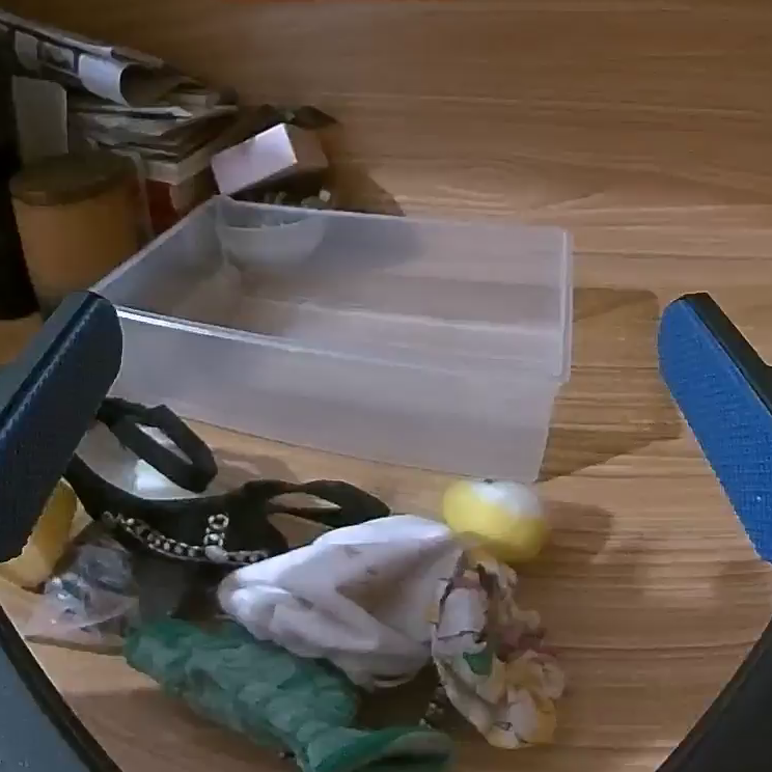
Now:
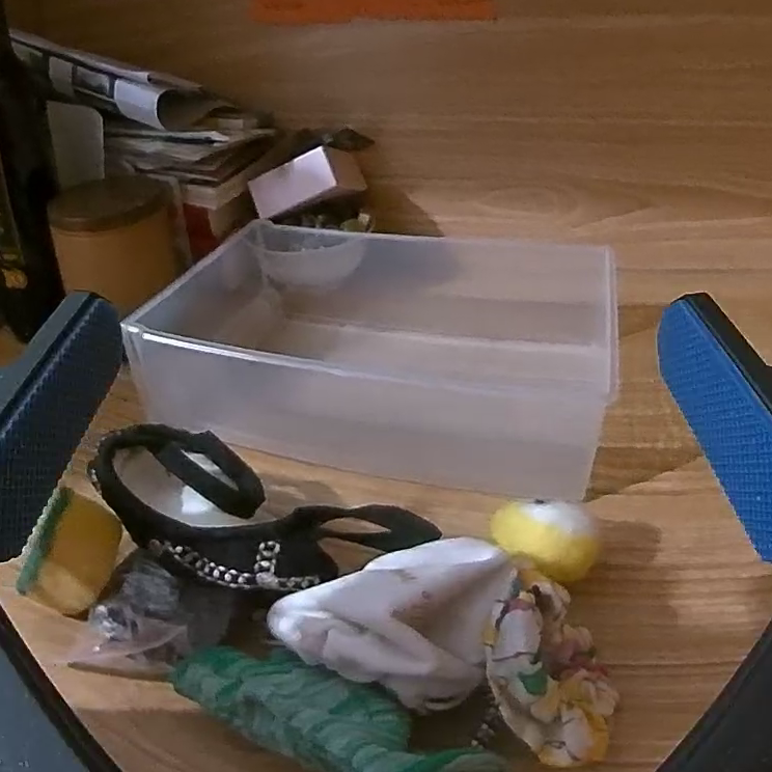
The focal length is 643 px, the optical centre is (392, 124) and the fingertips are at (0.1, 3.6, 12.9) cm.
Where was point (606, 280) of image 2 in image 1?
[563, 263]
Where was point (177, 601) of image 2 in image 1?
[131, 574]
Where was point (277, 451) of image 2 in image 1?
[230, 426]
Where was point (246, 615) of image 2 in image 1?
[197, 589]
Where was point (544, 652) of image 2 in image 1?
[490, 632]
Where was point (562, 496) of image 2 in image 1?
[513, 476]
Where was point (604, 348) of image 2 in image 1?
[558, 330]
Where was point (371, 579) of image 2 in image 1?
[319, 554]
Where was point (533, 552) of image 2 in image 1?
[482, 531]
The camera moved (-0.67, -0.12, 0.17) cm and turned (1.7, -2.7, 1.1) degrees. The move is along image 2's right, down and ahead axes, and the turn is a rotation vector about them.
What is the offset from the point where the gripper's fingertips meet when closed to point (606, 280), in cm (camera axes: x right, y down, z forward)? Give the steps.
Match in image 1: (563, 263)
Lens distortion: too large to triangulate
Depth ~ 34.4 cm
Right of the camera ~ 12.2 cm
Down from the camera ~ 8.9 cm
Offset = (right, down, depth) - fingertips = (12.2, 8.9, 34.4) - (0.1, 3.6, 12.9) = (12.1, 5.3, 21.5) cm
Between the fingers? no
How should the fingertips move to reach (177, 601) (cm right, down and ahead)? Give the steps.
Match in image 1: (131, 574)
Lens distortion: too large to triangulate
Depth ~ 18.3 cm
Right of the camera ~ -8.1 cm
Down from the camera ~ 18.0 cm
Offset = (right, down, depth) - fingertips = (-8.1, 18.0, 18.3) - (0.1, 3.6, 12.9) = (-8.2, 14.4, 5.4) cm
Between the fingers? no
